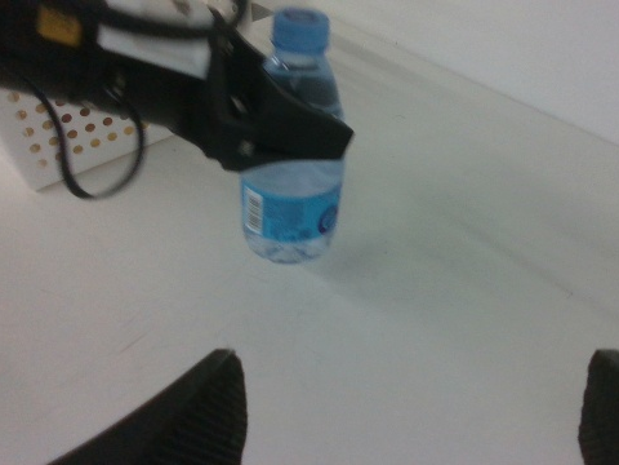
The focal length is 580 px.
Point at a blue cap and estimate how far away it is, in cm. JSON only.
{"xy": [299, 23], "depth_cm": 30.3}
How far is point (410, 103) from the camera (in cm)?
65.1
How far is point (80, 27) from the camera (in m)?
0.257
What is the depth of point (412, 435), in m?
0.361
